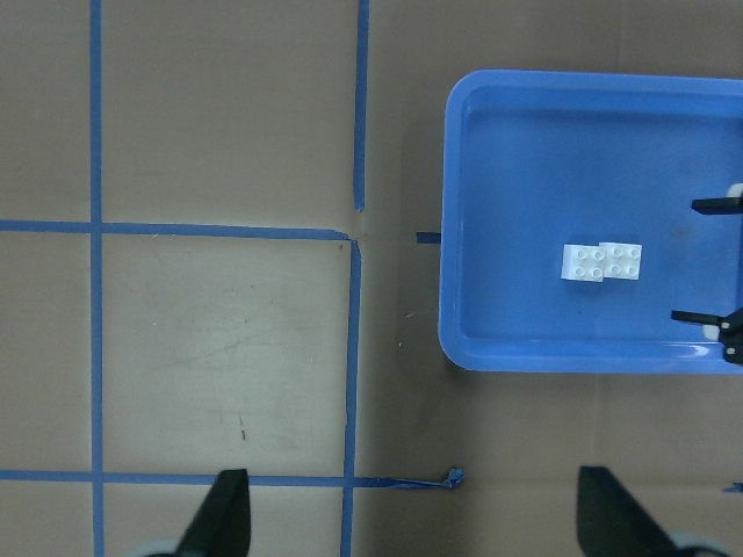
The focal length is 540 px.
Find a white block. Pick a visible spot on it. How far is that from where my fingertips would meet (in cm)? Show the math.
Where the fingertips would meet: at (416, 473), depth ≈ 16.0 cm
White block: at (582, 261), depth ≈ 49.3 cm
Forward = object depth - fingertip depth = 49.3 - 16.0 = 33.3 cm
Right of the fingertips ≈ 17.8 cm
Down from the fingertips ≈ -7.5 cm
Straight-line distance = √(forward² + right² + down²) = √(33.3² + 17.8² + (-7.5)²) = 38.5 cm
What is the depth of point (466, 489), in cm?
52.9
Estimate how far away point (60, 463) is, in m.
0.52
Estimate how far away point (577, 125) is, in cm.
50.2
